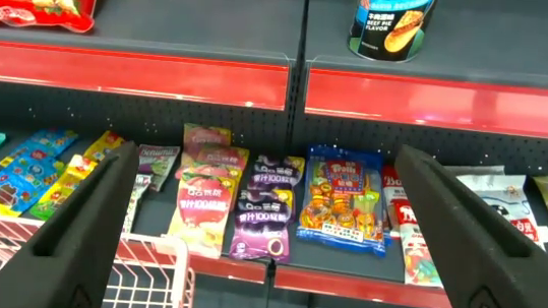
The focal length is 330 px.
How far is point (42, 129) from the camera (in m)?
0.832
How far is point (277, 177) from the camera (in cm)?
71.3
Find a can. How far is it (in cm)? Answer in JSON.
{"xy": [398, 3], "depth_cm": 25.8}
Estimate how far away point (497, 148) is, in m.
0.697
